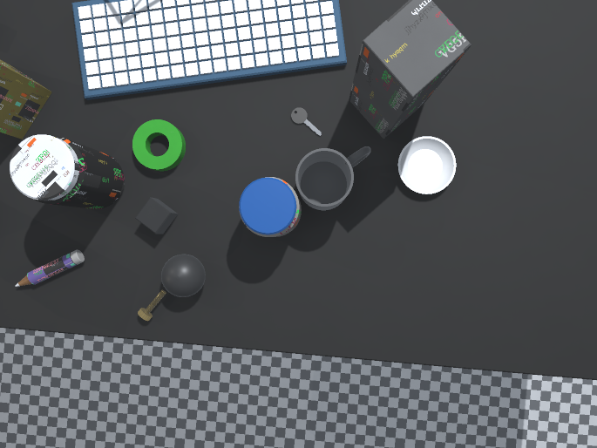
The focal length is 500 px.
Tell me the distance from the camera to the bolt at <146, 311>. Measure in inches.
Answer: 26.8 inches
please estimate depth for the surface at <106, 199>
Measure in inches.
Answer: 26.1 inches
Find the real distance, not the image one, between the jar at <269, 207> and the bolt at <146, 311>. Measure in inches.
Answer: 9.4 inches
